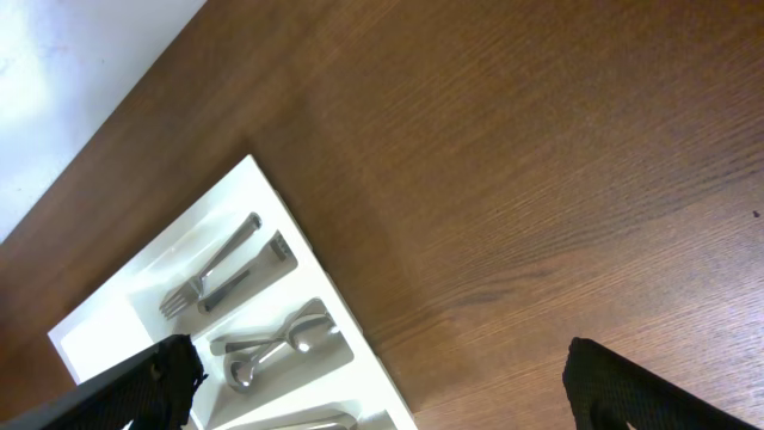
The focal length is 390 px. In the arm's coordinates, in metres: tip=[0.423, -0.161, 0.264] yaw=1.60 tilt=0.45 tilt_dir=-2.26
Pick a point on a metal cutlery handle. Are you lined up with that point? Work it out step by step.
Metal cutlery handle: at (251, 226)
Going straight down, the gripper lands at: (484, 215)
Offset right in the picture: about -0.248 m
Offset up in the picture: about -0.025 m
Picture right, in the arm's axes = (cos(yaw), sin(yaw)) = (cos(1.60), sin(1.60)) = (-0.029, 1.000)
Picture up, in the arm's axes = (-sin(yaw), cos(yaw)) = (-1.000, -0.029)
Move = offset right * picture right + offset up * picture up = -0.248 * (-0.029, 1.000) + (-0.025) * (-1.000, -0.029) = (0.032, -0.247) m
Goal = tip + move = (0.423, -0.161) + (0.032, -0.247) = (0.455, -0.408) m
Distance to move = sqrt(0.032^2 + (-0.247)^2) = 0.249 m
Lined up (within 0.02 m)? 0.249 >= 0.02, so no
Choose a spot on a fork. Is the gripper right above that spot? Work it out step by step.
Fork: at (189, 293)
Going straight down, the gripper lands at: (484, 215)
Offset right in the picture: about -0.345 m
Offset up in the picture: about -0.115 m
Picture right, in the arm's axes = (cos(yaw), sin(yaw)) = (cos(1.60), sin(1.60)) = (-0.029, 1.000)
Picture up, in the arm's axes = (-sin(yaw), cos(yaw)) = (-1.000, -0.029)
Move = offset right * picture right + offset up * picture up = -0.345 * (-0.029, 1.000) + (-0.115) * (-1.000, -0.029) = (0.125, -0.342) m
Goal = tip + move = (0.423, -0.161) + (0.125, -0.342) = (0.548, -0.503) m
Distance to move = sqrt(0.125^2 + (-0.342)^2) = 0.364 m
Lined up (within 0.02 m)? 0.364 >= 0.02, so no
